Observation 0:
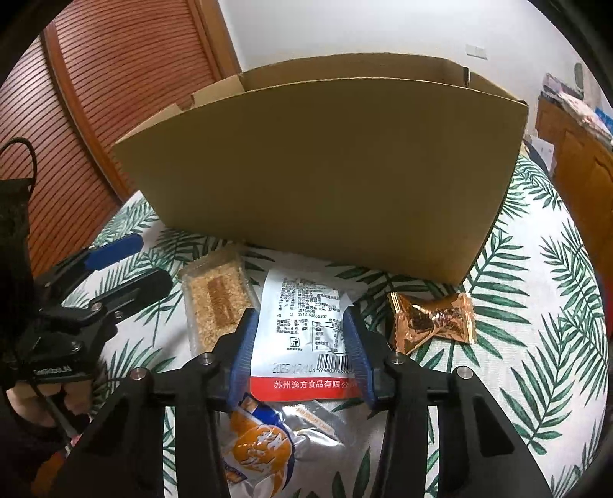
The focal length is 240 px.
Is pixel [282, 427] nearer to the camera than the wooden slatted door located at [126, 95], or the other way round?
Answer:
Pixel [282, 427].
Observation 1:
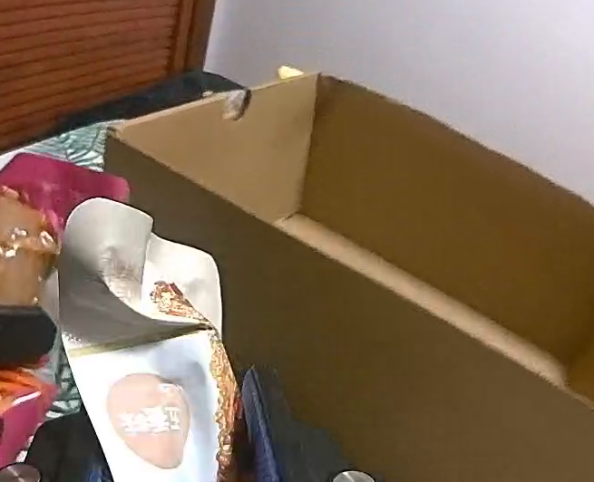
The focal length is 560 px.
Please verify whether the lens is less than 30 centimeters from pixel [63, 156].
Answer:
No.
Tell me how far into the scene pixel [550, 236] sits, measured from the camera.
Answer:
39.2 centimeters.
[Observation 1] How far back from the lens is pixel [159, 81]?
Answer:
121.9 centimeters.
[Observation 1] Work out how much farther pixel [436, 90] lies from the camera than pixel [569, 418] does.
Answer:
181.0 centimeters.
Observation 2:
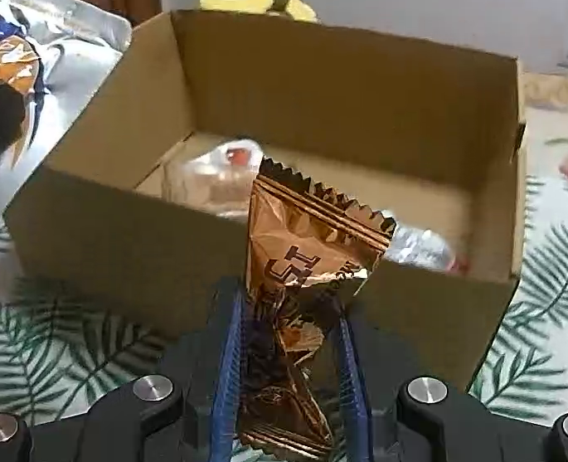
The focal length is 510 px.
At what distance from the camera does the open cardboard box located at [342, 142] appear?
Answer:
43.9 centimeters.
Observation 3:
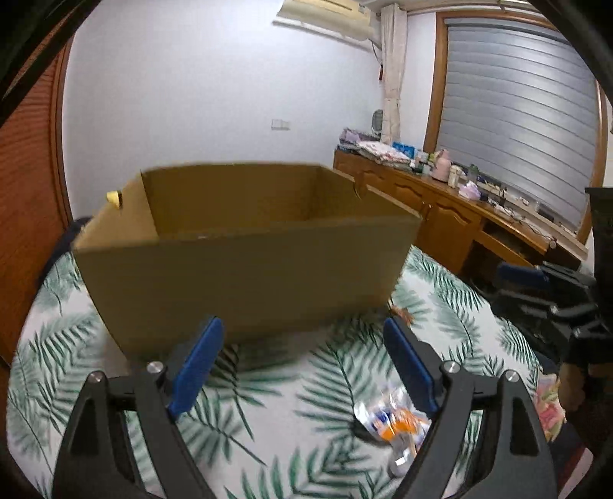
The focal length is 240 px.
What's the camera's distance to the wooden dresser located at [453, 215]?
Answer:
120.5 centimeters.
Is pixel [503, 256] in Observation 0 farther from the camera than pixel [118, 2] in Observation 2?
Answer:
No.
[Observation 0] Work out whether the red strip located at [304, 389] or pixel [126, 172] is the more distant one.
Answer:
Pixel [126, 172].
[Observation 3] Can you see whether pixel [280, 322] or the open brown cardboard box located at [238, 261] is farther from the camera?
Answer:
Pixel [280, 322].
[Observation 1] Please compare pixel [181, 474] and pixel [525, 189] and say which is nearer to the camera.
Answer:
Pixel [181, 474].
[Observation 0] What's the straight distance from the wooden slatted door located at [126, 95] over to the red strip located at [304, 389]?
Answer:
96.4 centimeters.
